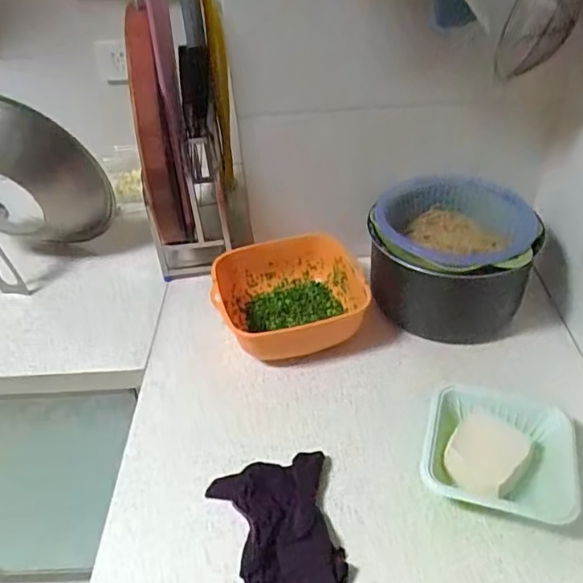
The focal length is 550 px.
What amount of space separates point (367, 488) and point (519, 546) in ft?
0.521

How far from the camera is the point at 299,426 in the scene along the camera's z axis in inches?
26.60

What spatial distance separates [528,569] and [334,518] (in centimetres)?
19.4

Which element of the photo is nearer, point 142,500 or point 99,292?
point 142,500

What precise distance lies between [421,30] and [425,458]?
0.510 metres

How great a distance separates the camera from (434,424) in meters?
0.641

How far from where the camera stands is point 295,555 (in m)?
0.558

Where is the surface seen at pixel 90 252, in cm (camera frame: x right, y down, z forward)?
(-36.5, -7.1, 99.9)

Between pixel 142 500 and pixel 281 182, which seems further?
pixel 281 182

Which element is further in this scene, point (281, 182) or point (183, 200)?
point (281, 182)

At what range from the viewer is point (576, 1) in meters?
0.635

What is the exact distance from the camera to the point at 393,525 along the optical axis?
1.891 ft

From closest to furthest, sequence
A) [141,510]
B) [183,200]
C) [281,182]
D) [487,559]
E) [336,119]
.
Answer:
[487,559]
[141,510]
[183,200]
[336,119]
[281,182]

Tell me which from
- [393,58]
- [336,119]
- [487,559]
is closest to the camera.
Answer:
[487,559]

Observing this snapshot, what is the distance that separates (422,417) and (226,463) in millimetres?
237

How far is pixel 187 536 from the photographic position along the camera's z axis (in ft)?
1.927

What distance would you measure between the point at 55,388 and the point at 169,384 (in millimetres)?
178

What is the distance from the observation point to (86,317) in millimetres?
876

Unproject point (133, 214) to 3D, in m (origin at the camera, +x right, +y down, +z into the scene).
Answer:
(-0.307, -0.151, 1.071)

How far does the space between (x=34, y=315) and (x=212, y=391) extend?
0.362 meters

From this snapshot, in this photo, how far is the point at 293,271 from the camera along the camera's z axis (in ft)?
2.842

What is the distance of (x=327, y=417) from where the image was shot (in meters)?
0.685

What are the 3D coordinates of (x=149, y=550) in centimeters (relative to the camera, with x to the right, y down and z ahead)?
(-14.9, 27.3, 58.1)
